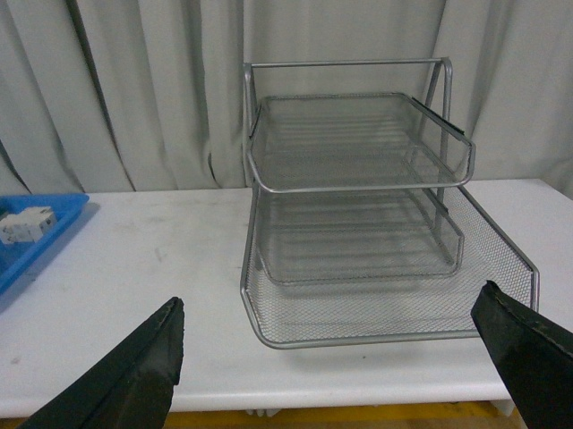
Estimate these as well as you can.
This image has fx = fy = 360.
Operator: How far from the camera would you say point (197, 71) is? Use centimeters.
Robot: 61.5 cm
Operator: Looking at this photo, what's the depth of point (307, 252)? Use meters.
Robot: 0.548 m
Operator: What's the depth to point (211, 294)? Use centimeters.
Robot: 49.4 cm
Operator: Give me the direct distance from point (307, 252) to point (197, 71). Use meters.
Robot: 0.365 m
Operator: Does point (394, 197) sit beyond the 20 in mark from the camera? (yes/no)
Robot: yes
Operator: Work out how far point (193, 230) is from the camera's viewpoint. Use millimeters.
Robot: 643 mm
